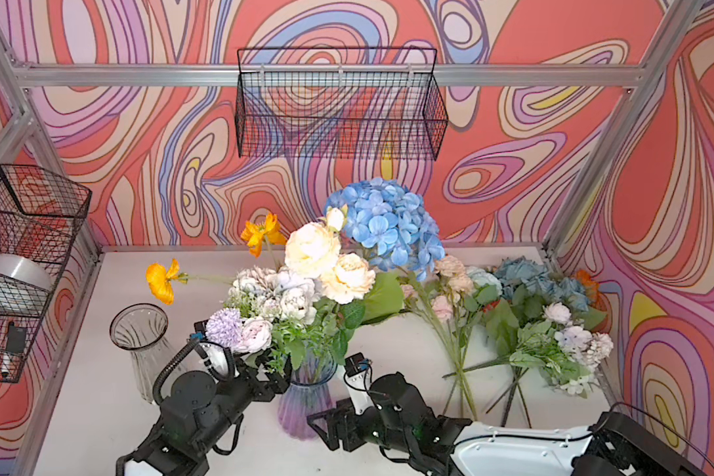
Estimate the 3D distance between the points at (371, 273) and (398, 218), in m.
0.084
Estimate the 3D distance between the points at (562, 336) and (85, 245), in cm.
111.4
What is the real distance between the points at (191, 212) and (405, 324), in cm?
58.8
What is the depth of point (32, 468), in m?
0.880
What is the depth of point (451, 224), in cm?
123.7
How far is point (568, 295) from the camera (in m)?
1.047
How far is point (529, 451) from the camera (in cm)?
53.9
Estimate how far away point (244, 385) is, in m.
0.698
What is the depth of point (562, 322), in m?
0.943
